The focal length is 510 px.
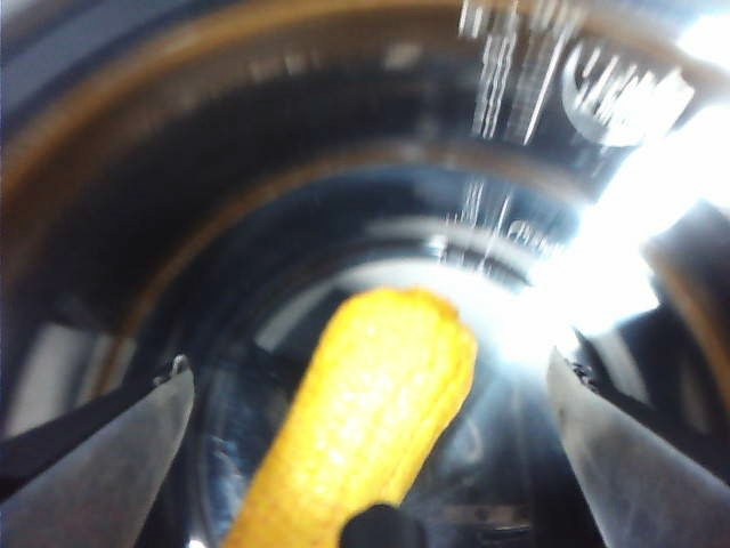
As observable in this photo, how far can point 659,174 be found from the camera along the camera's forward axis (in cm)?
13.6

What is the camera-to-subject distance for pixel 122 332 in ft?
0.51

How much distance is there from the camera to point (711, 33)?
0.342 feet

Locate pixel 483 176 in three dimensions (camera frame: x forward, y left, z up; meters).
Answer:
(0.171, -0.036, 0.032)

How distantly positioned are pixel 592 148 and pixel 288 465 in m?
0.12

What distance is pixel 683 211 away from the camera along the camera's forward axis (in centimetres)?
13.7

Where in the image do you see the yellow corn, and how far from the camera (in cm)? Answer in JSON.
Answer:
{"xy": [375, 400], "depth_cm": 12.0}

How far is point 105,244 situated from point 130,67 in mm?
47

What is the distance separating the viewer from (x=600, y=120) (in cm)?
13.4

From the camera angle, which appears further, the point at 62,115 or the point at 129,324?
the point at 129,324

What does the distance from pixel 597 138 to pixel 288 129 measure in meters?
0.09

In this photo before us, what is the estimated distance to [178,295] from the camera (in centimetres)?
17.0

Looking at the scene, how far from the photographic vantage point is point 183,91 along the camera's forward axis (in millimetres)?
132

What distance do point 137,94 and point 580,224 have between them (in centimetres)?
13.3

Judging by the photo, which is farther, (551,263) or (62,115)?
(551,263)

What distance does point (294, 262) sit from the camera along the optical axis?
189 mm

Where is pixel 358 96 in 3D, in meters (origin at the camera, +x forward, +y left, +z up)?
(0.147, 0.004, 0.050)

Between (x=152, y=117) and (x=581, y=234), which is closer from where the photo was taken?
(x=152, y=117)
